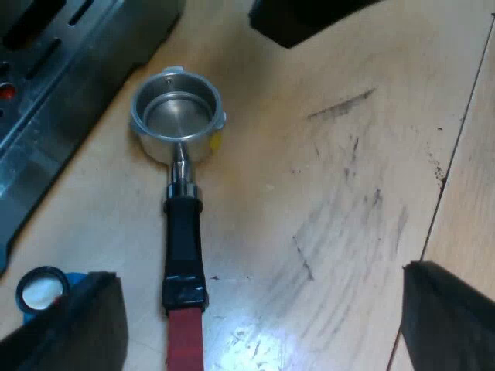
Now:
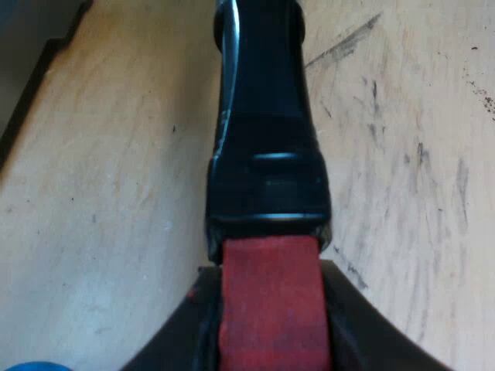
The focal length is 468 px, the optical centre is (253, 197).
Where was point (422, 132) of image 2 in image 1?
[382, 182]
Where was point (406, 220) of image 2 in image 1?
[353, 241]
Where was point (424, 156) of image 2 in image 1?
[378, 199]
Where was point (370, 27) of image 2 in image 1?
[365, 97]
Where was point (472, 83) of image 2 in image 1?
[431, 154]
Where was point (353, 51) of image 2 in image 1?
[347, 112]
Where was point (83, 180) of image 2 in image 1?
[136, 164]
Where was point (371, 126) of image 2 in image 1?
[346, 170]
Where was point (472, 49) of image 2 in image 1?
[438, 129]
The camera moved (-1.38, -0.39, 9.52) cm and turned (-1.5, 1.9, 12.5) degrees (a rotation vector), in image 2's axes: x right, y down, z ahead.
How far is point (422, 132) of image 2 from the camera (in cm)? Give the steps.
In image 1: (382, 182)
Lens distortion: small
Corrected for the turn = (382, 182) rotated by (1.5, -1.9, -12.5) degrees = (358, 144)
Shift in x = 358 - 422 = -64 px
Pixels from centre = 358 - 253 = 105 px
Depth = (focal length * move right - pixels from centre * move ahead) / shift = (468 * (-1.38) - 105 * 9.52) / (-64) = (-645.84 - 999.6) / (-64) = -1645.44 / (-64) = 25.7 cm
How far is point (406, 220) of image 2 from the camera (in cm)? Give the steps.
In image 1: (353, 241)
Lens distortion: small
Corrected for the turn = (353, 241) rotated by (1.5, -1.9, -12.5) degrees = (343, 208)
Shift in x = 343 - 406 = -63 px
Pixels from centre = 343 - 253 = 90 px
Depth = (focal length * move right - pixels from centre * move ahead) / shift = (468 * (-1.38) - 90 * 9.52) / (-63) = (-645.84 - 856.8) / (-63) = -1502.64 / (-63) = 23.9 cm
